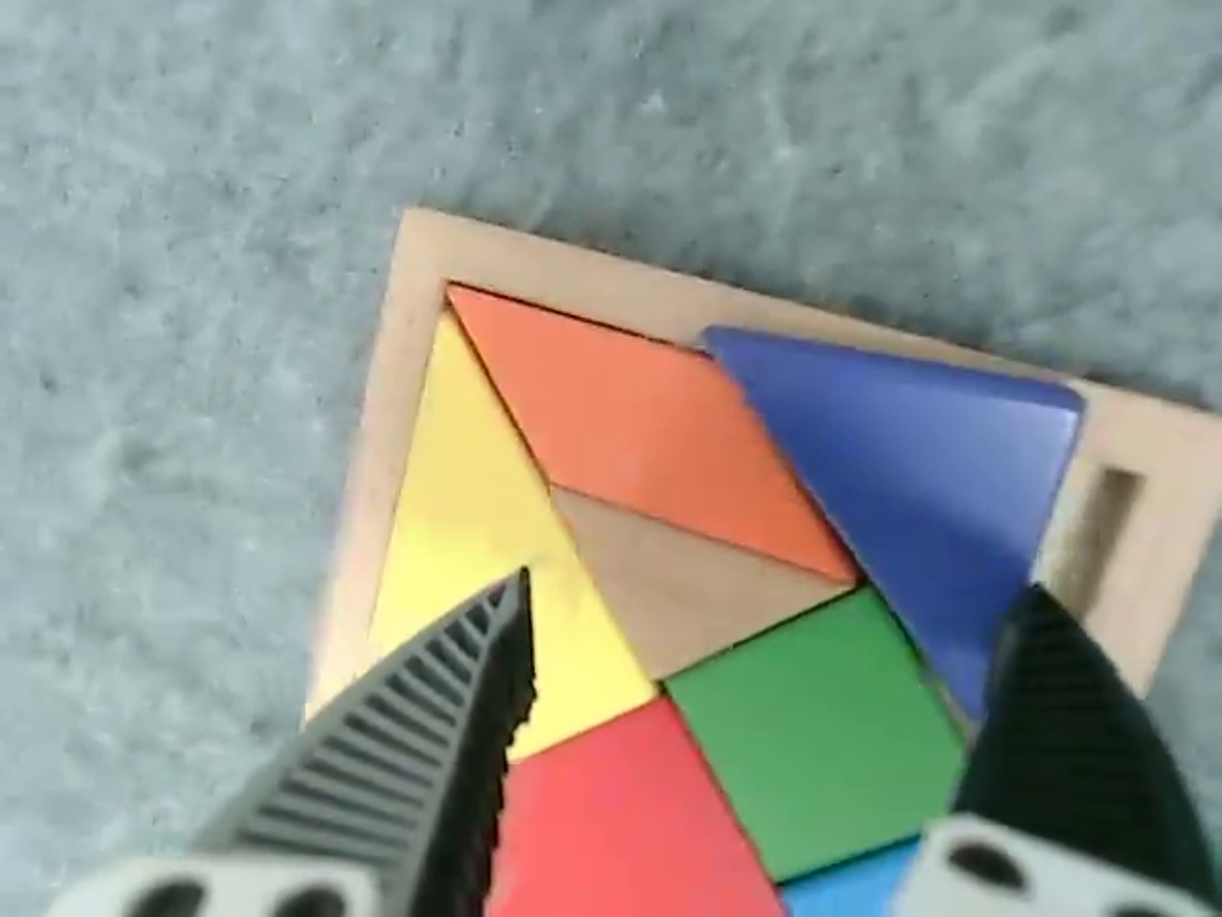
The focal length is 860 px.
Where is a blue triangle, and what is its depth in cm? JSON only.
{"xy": [930, 463], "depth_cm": 12.4}
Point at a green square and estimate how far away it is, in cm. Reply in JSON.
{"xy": [821, 726], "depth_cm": 13.7}
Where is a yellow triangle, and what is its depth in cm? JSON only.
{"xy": [478, 516], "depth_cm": 14.7}
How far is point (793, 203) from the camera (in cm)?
12.3
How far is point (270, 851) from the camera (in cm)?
7.7
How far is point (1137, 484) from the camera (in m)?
0.121
